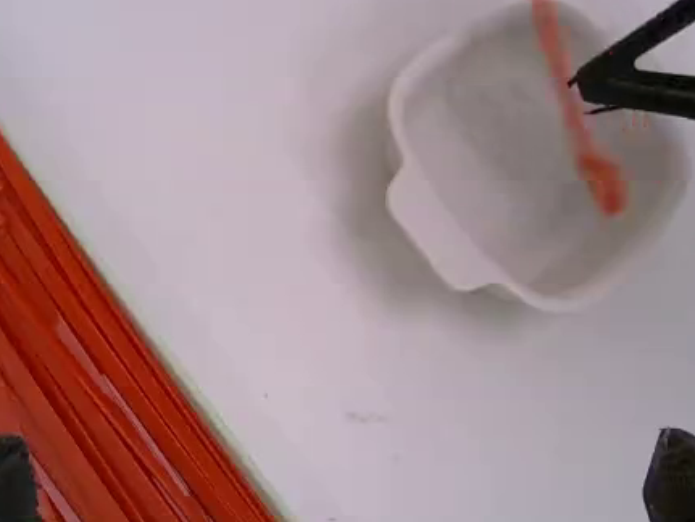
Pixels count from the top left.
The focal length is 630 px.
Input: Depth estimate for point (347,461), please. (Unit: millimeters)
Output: 260 mm
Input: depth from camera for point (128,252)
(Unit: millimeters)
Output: 251 mm
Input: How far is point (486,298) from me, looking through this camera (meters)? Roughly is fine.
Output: 0.32 m
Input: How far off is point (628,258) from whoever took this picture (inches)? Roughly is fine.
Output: 13 in
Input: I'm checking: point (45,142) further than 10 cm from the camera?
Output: Yes
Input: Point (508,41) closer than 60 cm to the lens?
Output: Yes
